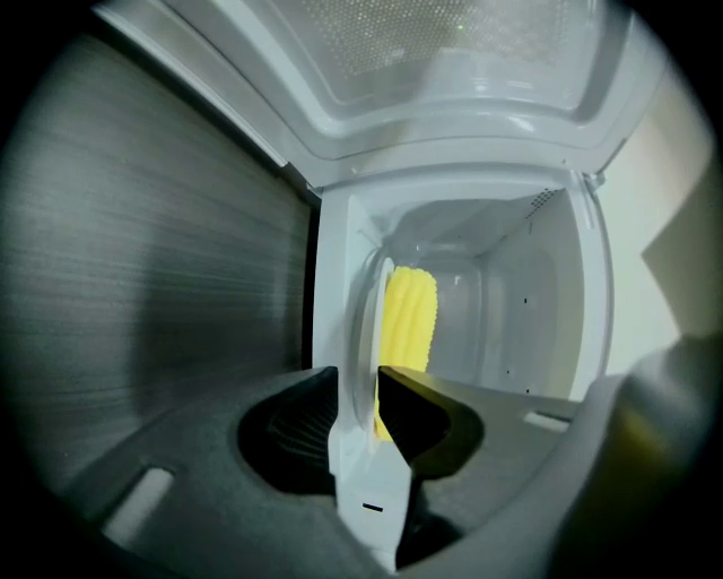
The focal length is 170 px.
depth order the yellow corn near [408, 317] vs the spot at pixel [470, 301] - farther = the spot at pixel [470, 301]
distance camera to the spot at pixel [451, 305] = 31.5 centimeters
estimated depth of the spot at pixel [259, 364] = 10.8 centimeters
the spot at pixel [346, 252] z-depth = 13.8 centimeters
